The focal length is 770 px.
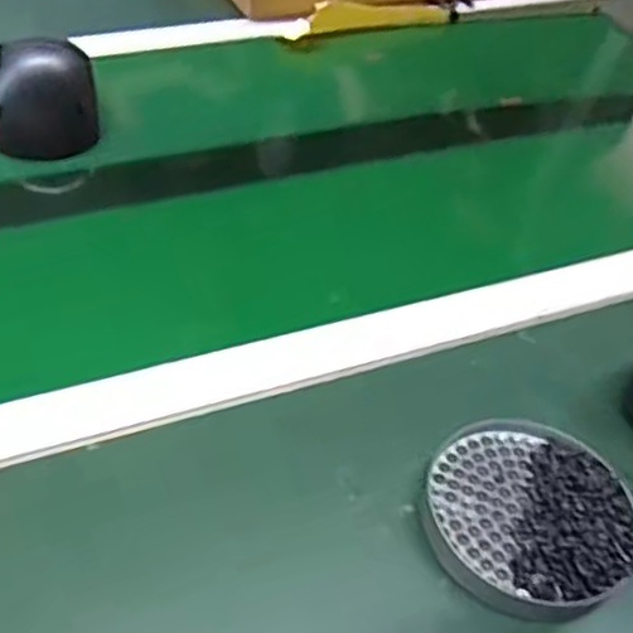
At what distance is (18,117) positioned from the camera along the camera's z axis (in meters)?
0.60

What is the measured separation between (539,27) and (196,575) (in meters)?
0.85

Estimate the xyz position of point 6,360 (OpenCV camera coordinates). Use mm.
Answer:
(-441, 62, 1067)

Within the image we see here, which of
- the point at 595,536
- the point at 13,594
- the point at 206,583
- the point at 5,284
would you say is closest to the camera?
the point at 595,536

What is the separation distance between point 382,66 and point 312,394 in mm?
758

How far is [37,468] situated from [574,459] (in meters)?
0.35

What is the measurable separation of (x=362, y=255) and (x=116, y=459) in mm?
596

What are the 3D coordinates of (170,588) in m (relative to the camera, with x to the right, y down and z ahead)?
(-0.105, 0.197, 0.541)

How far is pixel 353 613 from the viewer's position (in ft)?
1.78

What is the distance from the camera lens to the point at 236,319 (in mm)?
1152

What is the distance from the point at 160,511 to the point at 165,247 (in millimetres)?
622

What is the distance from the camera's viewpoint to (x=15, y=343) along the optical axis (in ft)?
3.52

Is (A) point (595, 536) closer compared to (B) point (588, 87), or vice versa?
(A) point (595, 536)

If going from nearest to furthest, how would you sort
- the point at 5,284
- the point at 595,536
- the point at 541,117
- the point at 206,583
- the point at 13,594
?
the point at 595,536, the point at 13,594, the point at 206,583, the point at 5,284, the point at 541,117

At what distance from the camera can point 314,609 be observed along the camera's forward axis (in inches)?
21.56

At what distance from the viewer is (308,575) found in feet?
1.82

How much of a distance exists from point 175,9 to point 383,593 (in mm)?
839

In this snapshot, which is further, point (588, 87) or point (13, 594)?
point (588, 87)

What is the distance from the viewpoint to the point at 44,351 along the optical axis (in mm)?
1095

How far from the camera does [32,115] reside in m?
0.61

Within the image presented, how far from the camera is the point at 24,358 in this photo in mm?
1080

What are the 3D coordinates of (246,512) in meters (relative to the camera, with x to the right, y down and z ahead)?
(-0.052, 0.147, 0.566)

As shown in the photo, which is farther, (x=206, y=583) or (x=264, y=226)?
(x=264, y=226)
